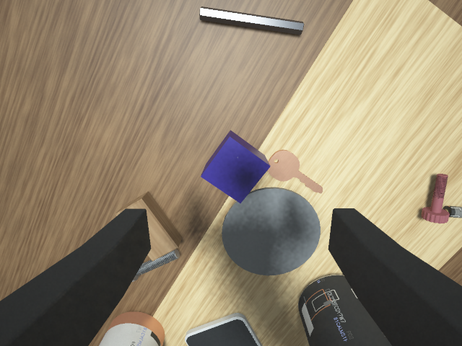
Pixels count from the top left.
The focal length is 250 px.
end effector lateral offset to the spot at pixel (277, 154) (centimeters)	right 3.4
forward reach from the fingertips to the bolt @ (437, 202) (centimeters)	11.9
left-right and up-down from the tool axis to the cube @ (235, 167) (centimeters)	left 0.2 / up 0.1
